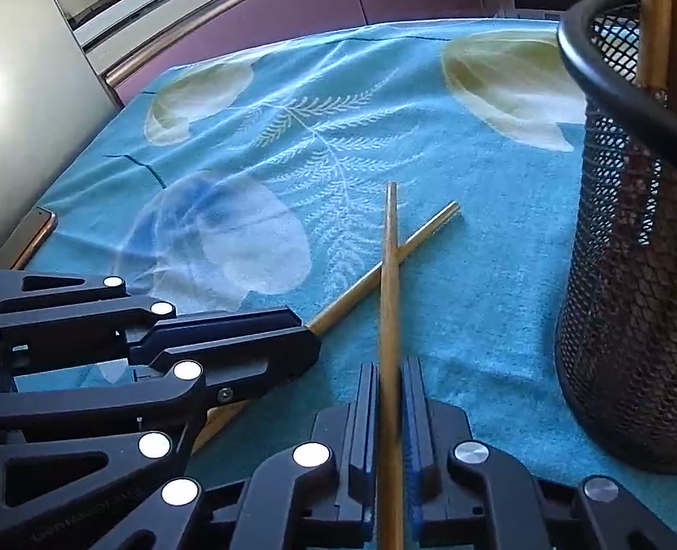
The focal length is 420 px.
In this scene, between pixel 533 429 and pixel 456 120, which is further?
pixel 456 120

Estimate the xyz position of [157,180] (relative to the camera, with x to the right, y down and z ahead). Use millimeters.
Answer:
(-130, -66, 274)

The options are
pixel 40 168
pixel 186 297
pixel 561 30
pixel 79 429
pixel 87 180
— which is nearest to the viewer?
pixel 561 30

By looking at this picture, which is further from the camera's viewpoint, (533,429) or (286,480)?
(533,429)

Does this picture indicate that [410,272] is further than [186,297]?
No

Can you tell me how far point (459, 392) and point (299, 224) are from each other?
0.11 meters

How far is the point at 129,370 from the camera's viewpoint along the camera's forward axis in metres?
0.17

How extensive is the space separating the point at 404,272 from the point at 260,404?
7.1 centimetres

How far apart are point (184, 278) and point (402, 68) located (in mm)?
183

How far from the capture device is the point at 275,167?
0.23m

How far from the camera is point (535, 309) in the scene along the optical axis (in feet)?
0.42

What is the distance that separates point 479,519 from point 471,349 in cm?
6.9

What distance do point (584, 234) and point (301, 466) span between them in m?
0.08

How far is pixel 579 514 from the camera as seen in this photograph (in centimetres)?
5.7

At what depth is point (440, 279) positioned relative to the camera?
0.486 ft

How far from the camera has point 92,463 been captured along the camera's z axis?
0.07 m

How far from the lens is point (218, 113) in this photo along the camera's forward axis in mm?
312

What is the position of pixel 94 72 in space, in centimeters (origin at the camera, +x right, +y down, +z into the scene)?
(-32.6, -25.8, 43.7)

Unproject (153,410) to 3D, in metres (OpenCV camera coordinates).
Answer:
(-0.046, 0.032, 0.092)

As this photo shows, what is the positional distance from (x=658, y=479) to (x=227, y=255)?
192 mm

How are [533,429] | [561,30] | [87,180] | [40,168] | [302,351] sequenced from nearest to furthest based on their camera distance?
[561,30], [533,429], [302,351], [87,180], [40,168]

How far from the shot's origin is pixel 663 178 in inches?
2.49

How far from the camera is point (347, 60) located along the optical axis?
0.27 m
